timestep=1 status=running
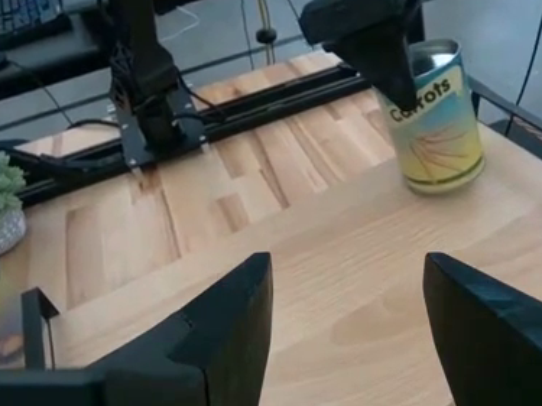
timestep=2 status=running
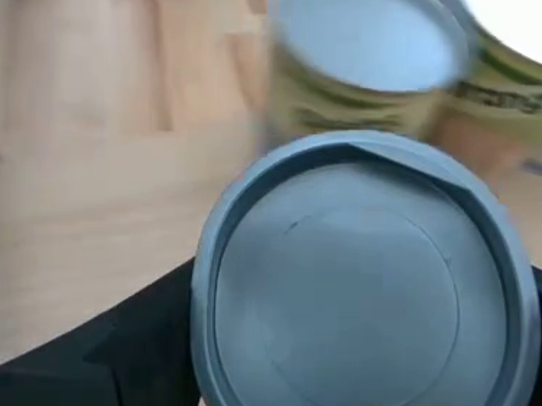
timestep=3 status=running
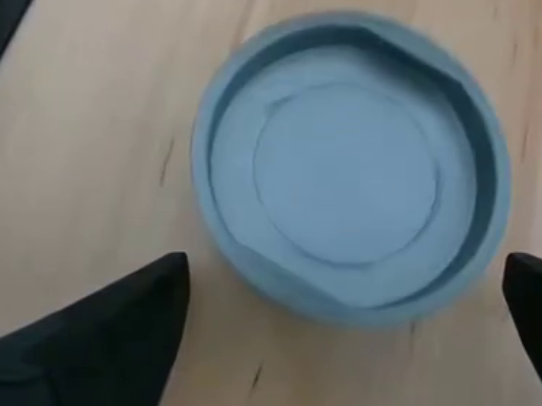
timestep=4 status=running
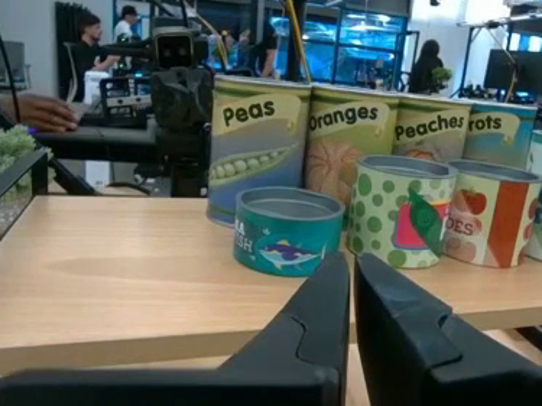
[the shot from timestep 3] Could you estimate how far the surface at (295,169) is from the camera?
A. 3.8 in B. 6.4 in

A.

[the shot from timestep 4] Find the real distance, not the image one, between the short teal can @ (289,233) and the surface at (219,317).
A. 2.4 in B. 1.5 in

A.

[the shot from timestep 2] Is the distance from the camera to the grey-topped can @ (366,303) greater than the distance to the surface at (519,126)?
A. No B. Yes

A.

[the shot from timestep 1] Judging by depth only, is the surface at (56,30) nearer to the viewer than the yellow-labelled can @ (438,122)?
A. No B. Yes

A.

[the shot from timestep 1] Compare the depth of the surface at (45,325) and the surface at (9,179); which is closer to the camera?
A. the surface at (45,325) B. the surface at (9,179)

A.

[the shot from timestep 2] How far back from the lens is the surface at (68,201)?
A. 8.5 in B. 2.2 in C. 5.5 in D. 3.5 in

A.

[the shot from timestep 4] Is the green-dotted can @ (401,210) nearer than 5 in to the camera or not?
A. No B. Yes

A.

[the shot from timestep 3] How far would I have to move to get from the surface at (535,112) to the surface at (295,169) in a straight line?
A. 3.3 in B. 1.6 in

A.

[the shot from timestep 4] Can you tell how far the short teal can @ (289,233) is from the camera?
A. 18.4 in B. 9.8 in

B.

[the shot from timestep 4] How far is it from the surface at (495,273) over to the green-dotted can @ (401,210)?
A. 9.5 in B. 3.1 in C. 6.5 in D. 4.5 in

B.

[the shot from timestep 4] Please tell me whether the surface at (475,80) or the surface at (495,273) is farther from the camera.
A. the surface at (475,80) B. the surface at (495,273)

A.

